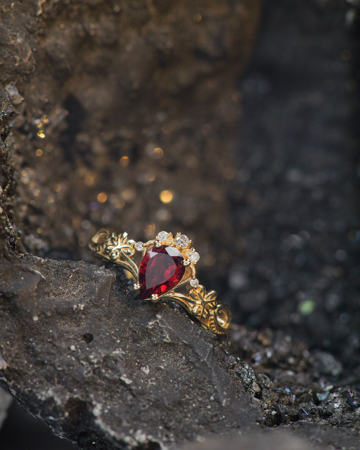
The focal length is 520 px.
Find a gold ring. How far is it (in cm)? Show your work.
Pixel: (164, 274)
Edge pixels: (100, 229), (231, 320)
Size in the image = √((231 − 100)² + (320 − 229)²) = 160 px
Real size ≈ 2.0 cm
Distance from the camera = focal length × real size / size in the image = 520 × 2.0 / 160 = 6.5 cm
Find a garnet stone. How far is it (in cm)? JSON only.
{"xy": [160, 271], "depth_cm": 6.5}
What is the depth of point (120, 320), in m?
0.065
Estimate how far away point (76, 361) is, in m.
0.060
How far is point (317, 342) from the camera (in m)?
0.087
